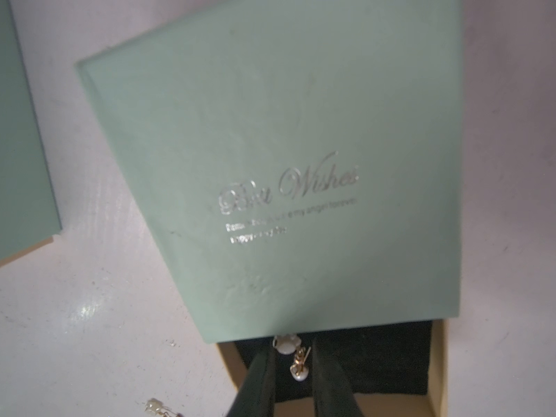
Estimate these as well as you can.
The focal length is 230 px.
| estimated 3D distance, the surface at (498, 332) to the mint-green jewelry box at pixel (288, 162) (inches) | 6 |
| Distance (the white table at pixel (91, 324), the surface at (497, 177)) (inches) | 9 |
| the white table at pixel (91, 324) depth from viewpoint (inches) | 6 |
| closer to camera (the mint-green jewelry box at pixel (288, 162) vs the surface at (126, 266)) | mint-green jewelry box at pixel (288, 162) |
